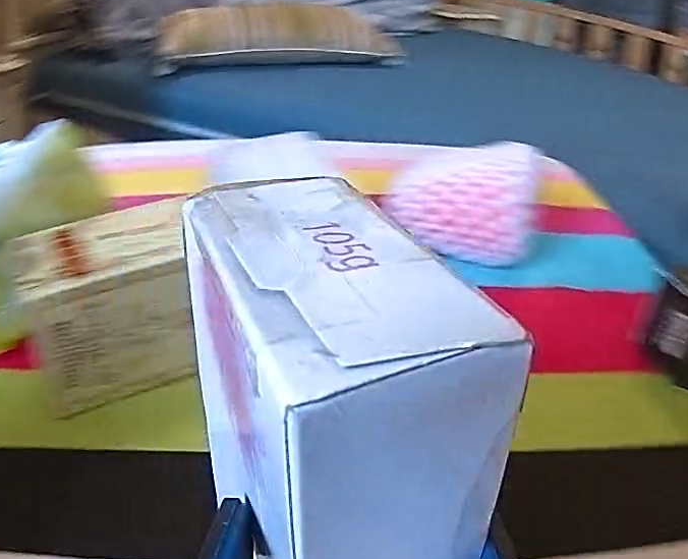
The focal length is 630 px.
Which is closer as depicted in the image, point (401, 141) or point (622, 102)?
point (401, 141)

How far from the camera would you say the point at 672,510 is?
0.597ft

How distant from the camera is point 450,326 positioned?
79mm

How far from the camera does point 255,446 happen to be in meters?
0.086

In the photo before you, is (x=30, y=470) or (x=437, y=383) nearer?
(x=437, y=383)

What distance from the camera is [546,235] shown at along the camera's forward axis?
358 mm

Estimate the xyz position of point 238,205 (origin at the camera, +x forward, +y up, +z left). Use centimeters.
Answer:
(11.1, 1.4, 1.9)

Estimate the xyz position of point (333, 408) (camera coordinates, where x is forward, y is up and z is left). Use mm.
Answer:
(69, -14, 1)

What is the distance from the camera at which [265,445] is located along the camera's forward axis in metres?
0.081

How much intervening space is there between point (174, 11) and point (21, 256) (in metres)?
1.597

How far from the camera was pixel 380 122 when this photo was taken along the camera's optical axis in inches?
39.55

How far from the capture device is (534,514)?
0.181 m

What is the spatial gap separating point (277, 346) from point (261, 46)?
1.382 meters

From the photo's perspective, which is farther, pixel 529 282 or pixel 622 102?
pixel 622 102

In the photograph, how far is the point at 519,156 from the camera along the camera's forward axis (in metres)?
0.309

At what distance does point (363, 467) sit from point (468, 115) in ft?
3.571

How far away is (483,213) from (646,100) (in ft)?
4.750
